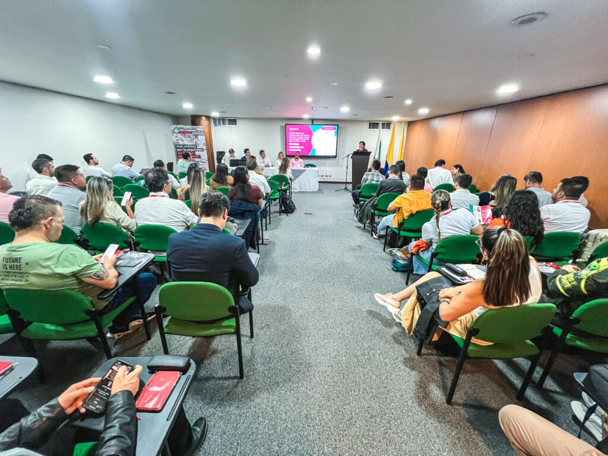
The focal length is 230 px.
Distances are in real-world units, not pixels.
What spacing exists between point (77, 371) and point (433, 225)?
3437mm

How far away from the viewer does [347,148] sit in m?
10.1

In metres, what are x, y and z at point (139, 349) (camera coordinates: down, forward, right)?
(1.03, 1.92, -1.40)

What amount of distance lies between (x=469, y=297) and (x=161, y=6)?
9.71 ft

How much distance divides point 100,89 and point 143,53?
3182 millimetres

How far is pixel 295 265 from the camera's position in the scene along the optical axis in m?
3.39

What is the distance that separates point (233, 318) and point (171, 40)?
2786 millimetres

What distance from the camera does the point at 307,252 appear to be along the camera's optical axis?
12.5 feet

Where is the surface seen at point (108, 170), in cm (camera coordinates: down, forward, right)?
(-170, 671, -577)

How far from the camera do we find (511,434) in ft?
3.45

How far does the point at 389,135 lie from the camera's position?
1005 centimetres

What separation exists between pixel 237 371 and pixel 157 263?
2.30 metres

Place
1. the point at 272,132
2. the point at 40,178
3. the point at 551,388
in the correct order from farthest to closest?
the point at 272,132 > the point at 40,178 > the point at 551,388

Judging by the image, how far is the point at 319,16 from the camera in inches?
71.8

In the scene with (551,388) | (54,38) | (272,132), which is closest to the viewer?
(551,388)

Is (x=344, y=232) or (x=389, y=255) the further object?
(x=344, y=232)

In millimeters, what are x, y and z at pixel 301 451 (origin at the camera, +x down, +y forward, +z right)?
(1278, 1297, -12)

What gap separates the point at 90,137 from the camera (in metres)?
6.00

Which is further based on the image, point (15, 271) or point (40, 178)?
point (40, 178)

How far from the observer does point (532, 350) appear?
1.46 meters

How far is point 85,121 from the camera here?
5.82 meters

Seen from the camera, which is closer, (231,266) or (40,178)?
(231,266)

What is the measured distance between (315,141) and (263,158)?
105 inches
